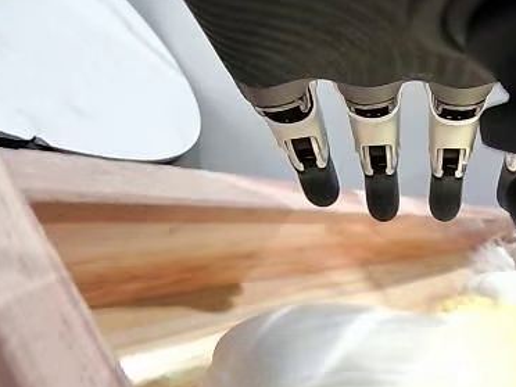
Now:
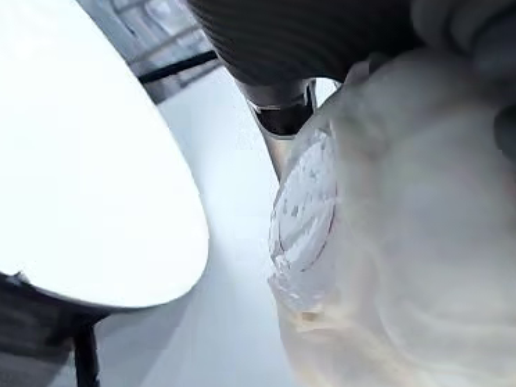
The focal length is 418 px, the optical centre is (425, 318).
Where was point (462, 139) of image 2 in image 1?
out of view
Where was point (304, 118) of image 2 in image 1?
on the gripper
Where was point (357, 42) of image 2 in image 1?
on the gripper
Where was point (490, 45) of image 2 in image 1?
on the gripper
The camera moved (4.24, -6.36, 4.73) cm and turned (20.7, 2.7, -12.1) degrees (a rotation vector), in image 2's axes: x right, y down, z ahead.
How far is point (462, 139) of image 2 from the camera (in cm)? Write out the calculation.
Same point in image 1: out of view, so can't triangulate
Depth: about 7.3 cm
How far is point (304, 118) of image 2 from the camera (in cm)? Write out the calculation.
Same point in image 1: it moves with the camera, so can't triangulate
Depth: about 11.1 cm
